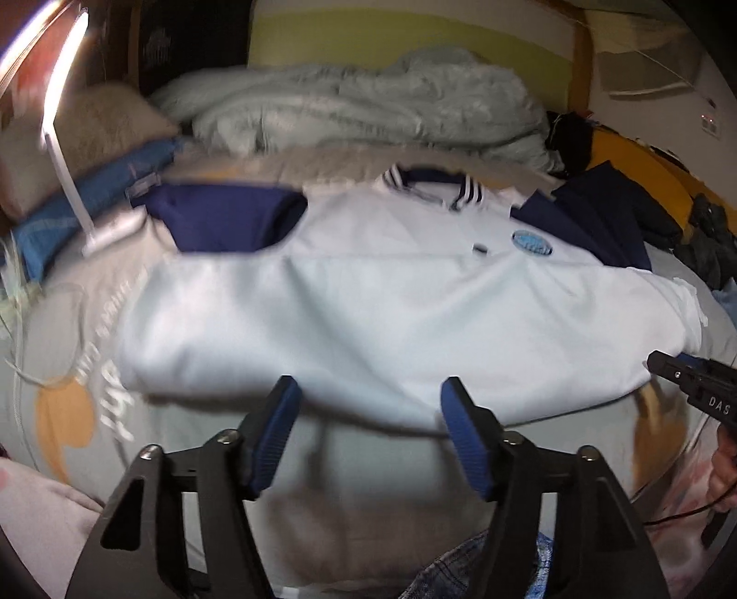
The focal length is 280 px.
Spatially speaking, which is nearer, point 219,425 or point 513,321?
point 219,425

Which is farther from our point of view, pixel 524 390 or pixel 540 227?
pixel 540 227

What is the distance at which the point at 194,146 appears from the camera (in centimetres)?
68.1

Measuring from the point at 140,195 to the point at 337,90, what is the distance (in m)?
0.620

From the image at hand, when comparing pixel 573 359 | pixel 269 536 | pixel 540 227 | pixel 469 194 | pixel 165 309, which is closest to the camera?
pixel 269 536

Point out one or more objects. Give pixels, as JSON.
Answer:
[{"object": "beige pillow", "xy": [92, 134]}]

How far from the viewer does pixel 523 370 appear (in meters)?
0.165

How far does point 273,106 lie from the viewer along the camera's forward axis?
0.581 metres

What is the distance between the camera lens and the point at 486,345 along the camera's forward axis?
0.592ft

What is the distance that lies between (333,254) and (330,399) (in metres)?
0.177

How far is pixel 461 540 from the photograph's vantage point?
0.114 metres

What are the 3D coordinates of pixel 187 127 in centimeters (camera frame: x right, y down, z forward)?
(-60.4, -60.4, 66.2)

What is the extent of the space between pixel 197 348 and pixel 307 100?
0.720 metres

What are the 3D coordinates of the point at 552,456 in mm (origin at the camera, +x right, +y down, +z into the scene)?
(60, 48, 67)

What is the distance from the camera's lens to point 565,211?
1.373 feet

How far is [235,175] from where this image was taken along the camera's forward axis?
20.76 inches

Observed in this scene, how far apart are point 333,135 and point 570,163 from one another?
0.802 m

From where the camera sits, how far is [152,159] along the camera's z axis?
57.3cm
